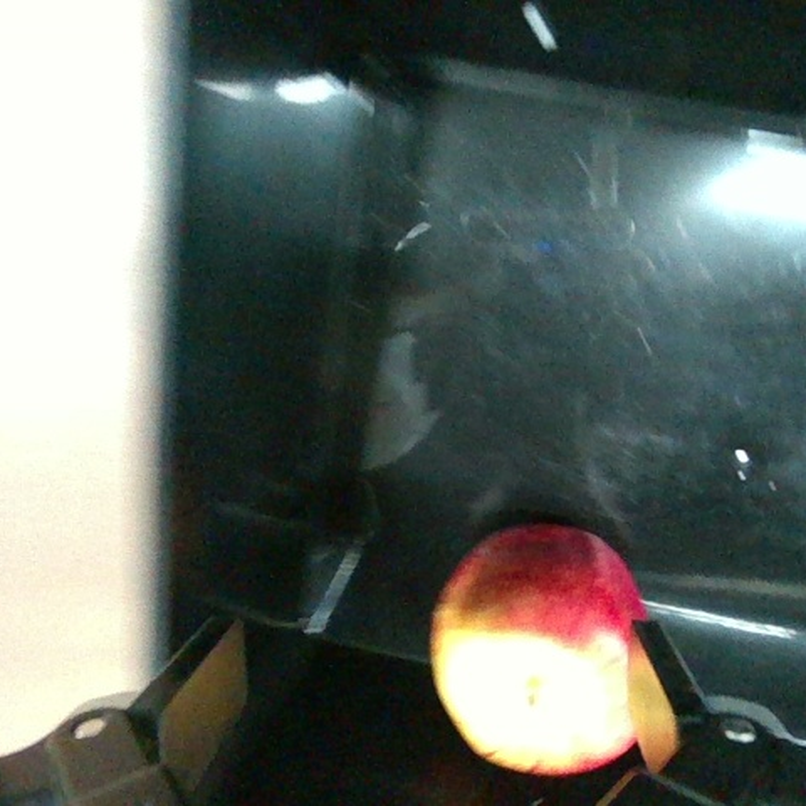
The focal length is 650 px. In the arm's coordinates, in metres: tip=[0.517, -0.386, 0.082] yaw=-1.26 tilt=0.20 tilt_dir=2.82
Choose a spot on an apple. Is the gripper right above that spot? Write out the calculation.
Apple: at (536, 612)
Spot straight below the gripper: (458, 582)
Offset right in the image ≈ 0.024 m
Offset up in the image ≈ 0.001 m
Image right, in the arm's axes = (cos(yaw), sin(yaw)) = (cos(-1.26), sin(-1.26)) = (0.306, -0.952)
Image up, in the arm's axes = (-sin(yaw), cos(yaw)) = (0.952, 0.306)
Move = offset right * image right + offset up * image up = 0.024 * (0.306, -0.952) + 0.001 * (0.952, 0.306) = (0.008, -0.023) m
Goal = tip + move = (0.517, -0.386) + (0.008, -0.023) = (0.525, -0.409) m
Length of the move = sqrt(0.008^2 + (-0.023)^2) = 0.024 m
Lined up (within 0.02 m)? 0.024 >= 0.02, so no
